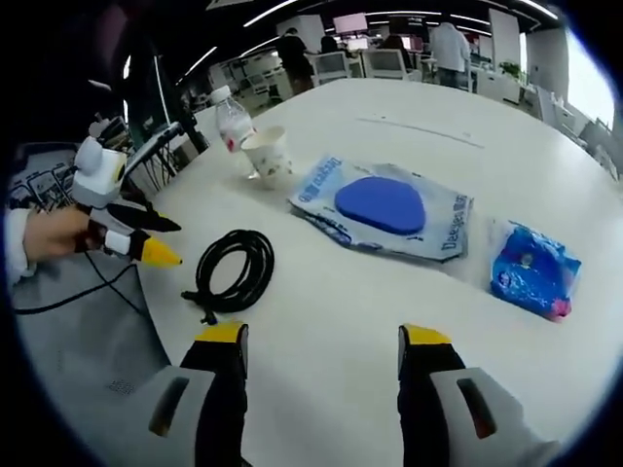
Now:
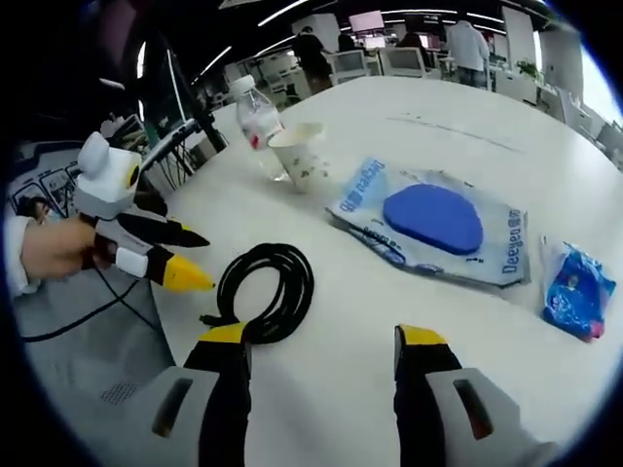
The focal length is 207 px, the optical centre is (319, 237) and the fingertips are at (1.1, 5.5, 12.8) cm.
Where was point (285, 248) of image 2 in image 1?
[253, 234]
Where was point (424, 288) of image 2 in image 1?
[368, 263]
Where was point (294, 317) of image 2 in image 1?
[257, 288]
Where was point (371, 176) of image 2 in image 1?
[327, 171]
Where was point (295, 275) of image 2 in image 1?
[259, 255]
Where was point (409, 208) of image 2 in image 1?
[358, 197]
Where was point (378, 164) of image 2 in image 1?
[334, 161]
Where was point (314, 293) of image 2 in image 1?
[275, 269]
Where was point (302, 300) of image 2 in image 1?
[263, 273]
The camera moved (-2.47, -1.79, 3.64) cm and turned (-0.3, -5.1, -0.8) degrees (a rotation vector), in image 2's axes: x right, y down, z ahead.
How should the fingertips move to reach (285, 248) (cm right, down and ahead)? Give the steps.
In image 1: (253, 234)
Lens distortion: small
Corrected for the turn = (253, 234) rotated by (0.3, 5.1, 0.8) degrees = (273, 232)
Shift in y = 232 − 248 = -16 px
Pixels from centre = 232 − 237 = -5 px
Depth = (focal length × move down − pixels from centre × move ahead) ÷ shift = (207 × (-1.79) − (-5) × 3.64) ÷ (-16) = (-370.53 − (-18.2)) ÷ (-16) = -352.33 ÷ (-16) = 22.0 cm
Right of the camera = (x − centre x) × depth ÷ focal length = (285 − 319) × 22.0 ÷ 207 = -3.6 cm
Down from the camera = (y − centre y) × depth ÷ focal length = (248 − 237) × 22.0 ÷ 207 = 1.2 cm
Offset = (right, down, depth) − fingertips = (-3.6, 1.2, 22.0) − (1.1, 5.5, 12.8) = (-4.7, -4.3, 9.2) cm
Between the fingers? no
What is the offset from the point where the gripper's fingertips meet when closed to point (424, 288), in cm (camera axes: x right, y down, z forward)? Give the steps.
In image 1: (368, 263)
Lens distortion: too large to triangulate
Depth by eye ≈ 15.4 cm
Right of the camera ≈ 8.9 cm
Down from the camera ≈ 4.3 cm
Offset = (right, down, depth) − fingertips = (8.9, 4.3, 15.4) − (1.1, 5.5, 12.8) = (7.8, -1.2, 2.6) cm
Between the fingers? no
